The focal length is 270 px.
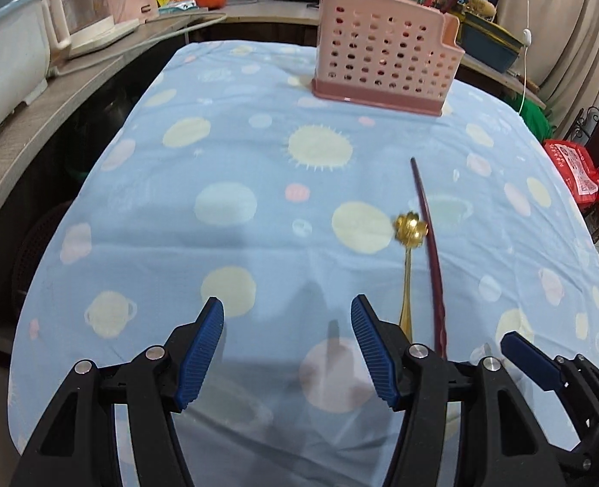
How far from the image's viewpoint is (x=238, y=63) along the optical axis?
0.343 meters

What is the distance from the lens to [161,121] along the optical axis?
25.2 cm

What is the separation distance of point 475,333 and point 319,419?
12.6 cm

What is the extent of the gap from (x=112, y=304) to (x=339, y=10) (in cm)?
34.1

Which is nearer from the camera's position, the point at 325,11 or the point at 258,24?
the point at 325,11

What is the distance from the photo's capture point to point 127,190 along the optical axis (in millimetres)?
197

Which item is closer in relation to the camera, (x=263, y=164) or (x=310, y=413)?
(x=310, y=413)

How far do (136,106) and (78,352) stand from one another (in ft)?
1.037

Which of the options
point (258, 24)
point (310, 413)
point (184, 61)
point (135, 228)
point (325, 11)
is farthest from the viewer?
point (258, 24)

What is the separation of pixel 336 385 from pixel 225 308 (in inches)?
3.20

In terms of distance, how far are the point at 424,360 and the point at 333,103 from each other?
0.293 m

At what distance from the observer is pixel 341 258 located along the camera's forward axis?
0.591 feet

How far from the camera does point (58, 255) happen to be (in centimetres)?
15.9

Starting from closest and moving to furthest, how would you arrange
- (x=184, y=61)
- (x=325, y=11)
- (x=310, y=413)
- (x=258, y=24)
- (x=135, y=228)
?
(x=310, y=413), (x=135, y=228), (x=325, y=11), (x=184, y=61), (x=258, y=24)

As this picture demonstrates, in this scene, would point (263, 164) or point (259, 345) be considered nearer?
point (259, 345)

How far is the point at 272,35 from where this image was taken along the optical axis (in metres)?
0.531

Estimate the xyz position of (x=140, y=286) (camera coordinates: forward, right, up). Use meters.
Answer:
(0.156, -0.108, -0.030)

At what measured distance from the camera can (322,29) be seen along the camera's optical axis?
21.9 centimetres

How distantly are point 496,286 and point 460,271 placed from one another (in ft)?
0.139

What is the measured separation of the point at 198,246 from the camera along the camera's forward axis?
0.175 m

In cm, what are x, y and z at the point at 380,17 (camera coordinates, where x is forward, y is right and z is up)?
(19.4, 9.1, 23.6)

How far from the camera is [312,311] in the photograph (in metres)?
0.159

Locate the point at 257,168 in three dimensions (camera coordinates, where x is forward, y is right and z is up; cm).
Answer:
(21.8, -3.6, 6.4)
